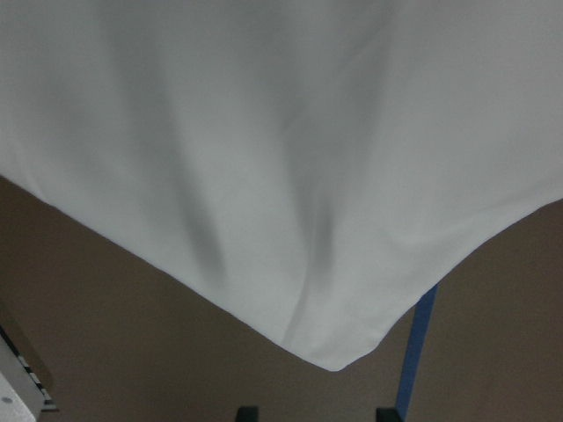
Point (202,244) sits 21 cm from the camera.
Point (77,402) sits 29 cm from the camera.
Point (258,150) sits 17 cm from the camera.
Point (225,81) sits 16 cm from the camera.
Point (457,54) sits 16 cm from the camera.
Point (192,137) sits 17 cm from the camera.
